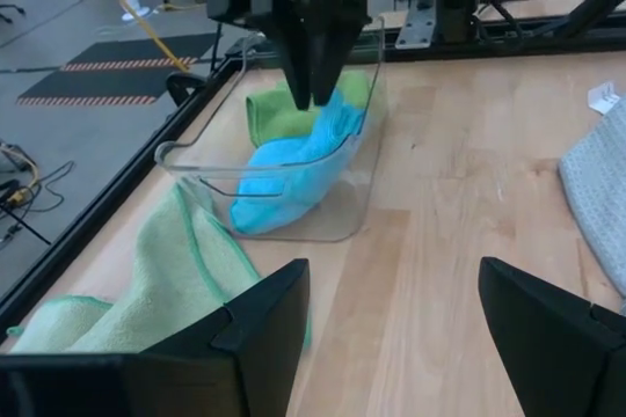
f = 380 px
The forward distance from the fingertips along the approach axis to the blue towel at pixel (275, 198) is 0.224 m.
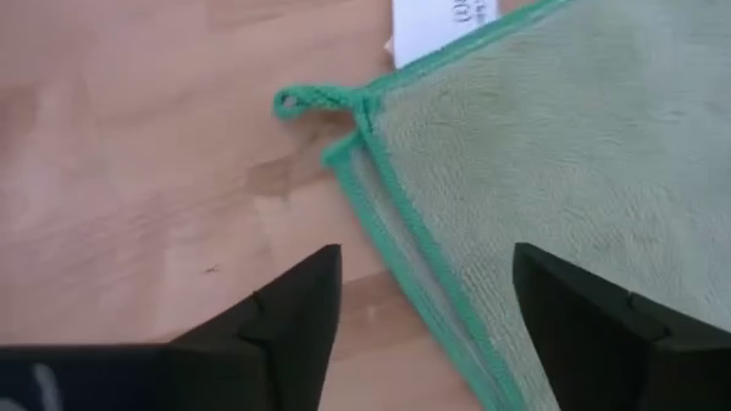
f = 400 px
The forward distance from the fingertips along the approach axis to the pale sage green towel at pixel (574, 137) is 0.040 m.
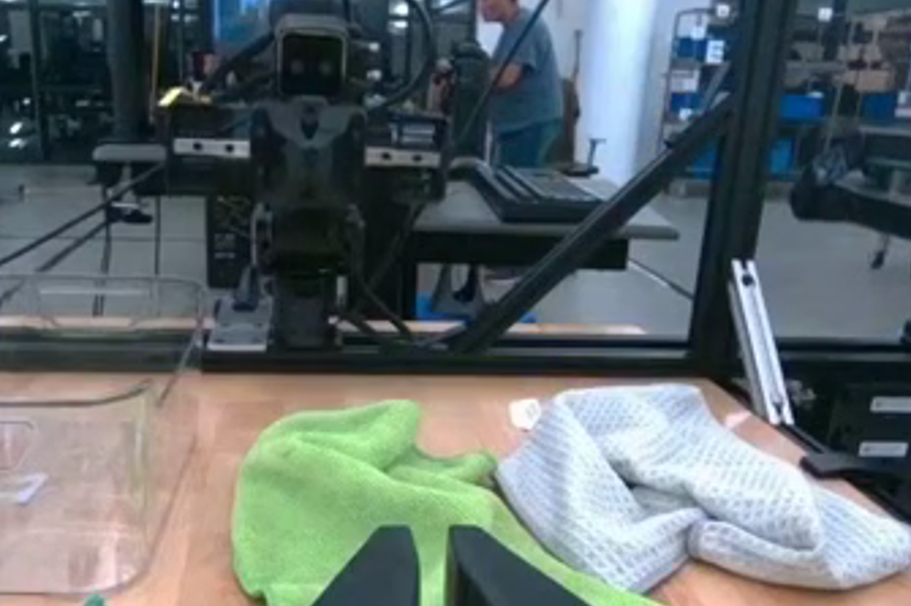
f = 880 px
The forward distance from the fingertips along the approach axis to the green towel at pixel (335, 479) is 0.314 m.
